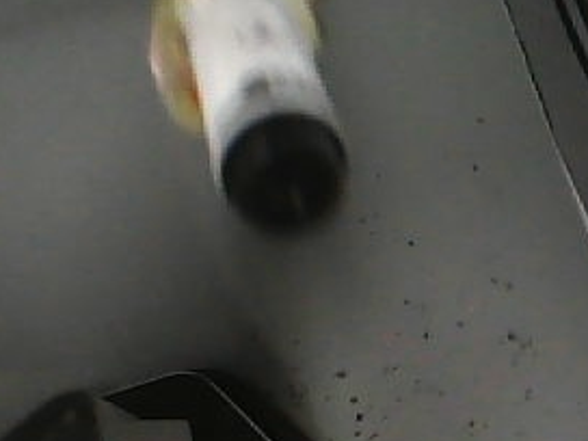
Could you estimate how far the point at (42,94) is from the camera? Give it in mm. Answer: 1331
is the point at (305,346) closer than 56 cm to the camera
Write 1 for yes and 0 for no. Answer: 0
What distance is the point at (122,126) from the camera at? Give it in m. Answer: 1.295
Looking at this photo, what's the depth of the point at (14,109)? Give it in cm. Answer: 133.0
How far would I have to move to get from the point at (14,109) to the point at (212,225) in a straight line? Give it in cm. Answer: 29.8
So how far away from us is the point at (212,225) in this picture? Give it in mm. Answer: 1223
